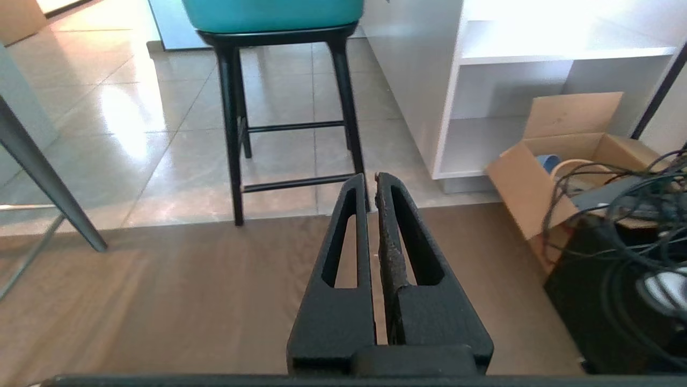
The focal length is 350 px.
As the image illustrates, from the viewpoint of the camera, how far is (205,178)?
1225 mm

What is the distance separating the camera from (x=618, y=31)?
37.13 inches

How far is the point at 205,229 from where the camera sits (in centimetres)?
103.1

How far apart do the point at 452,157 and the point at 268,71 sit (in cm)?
135.3

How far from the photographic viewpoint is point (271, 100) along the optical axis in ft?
5.581

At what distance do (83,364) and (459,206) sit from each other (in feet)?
3.400

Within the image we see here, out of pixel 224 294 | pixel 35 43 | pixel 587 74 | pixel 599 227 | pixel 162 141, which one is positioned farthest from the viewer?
pixel 35 43

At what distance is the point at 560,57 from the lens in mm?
823

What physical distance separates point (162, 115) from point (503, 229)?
1519 mm

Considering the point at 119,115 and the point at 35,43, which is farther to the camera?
the point at 35,43

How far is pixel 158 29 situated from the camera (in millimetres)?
2227

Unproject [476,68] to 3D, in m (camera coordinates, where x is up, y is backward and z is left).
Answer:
(0.425, -1.168, -0.444)

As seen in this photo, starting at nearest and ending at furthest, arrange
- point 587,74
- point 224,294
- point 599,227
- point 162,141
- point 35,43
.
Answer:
point 599,227, point 224,294, point 587,74, point 162,141, point 35,43

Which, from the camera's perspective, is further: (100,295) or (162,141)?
(162,141)

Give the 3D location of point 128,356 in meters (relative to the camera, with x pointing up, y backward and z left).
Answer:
(-0.353, -0.743, 0.474)

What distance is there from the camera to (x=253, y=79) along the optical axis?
1905mm

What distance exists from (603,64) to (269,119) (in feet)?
4.084

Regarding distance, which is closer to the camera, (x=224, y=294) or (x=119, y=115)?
(x=224, y=294)

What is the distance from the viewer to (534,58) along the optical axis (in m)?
0.817

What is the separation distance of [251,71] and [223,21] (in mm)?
1404

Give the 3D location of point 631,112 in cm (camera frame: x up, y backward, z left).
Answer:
(23.0, -97.0, -81.3)

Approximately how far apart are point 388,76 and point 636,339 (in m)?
1.334

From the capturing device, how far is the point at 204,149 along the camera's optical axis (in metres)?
1.369
